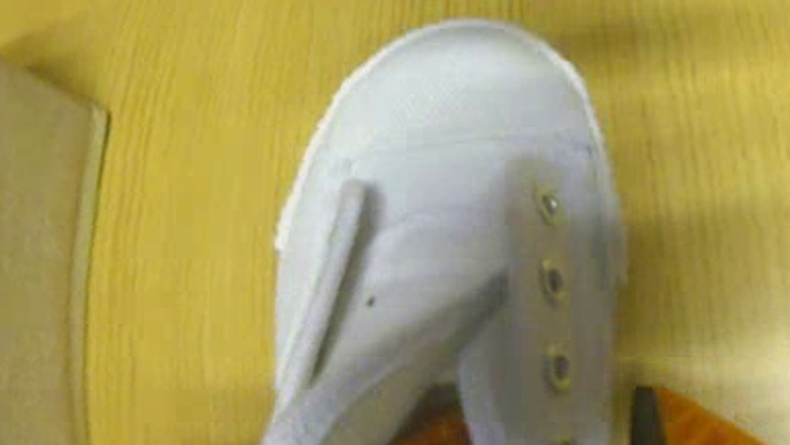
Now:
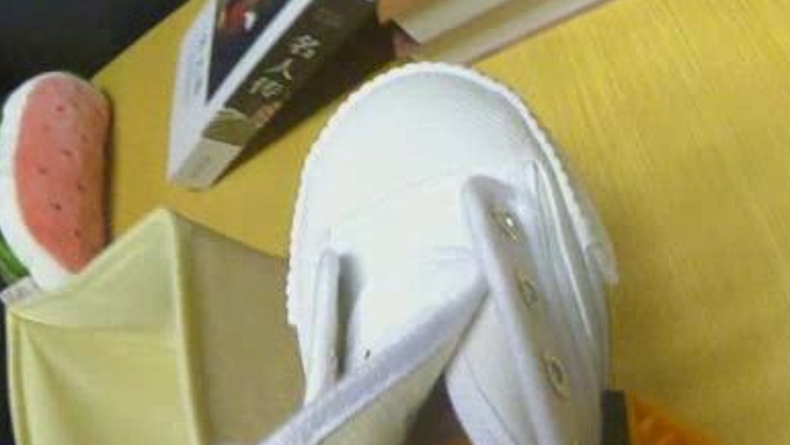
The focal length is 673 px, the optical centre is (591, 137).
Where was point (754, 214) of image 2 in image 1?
[645, 146]
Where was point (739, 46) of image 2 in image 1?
out of view
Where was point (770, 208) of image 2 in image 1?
[676, 143]
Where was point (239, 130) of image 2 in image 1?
out of view
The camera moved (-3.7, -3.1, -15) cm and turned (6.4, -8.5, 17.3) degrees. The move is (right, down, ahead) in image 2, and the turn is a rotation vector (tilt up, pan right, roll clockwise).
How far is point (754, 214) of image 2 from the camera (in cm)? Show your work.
In image 1: (645, 146)
Lens distortion: too large to triangulate
Estimated depth ≈ 34.4 cm
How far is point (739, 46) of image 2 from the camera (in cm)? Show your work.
In image 1: out of view, so can't triangulate
Estimated depth ≈ 39.5 cm
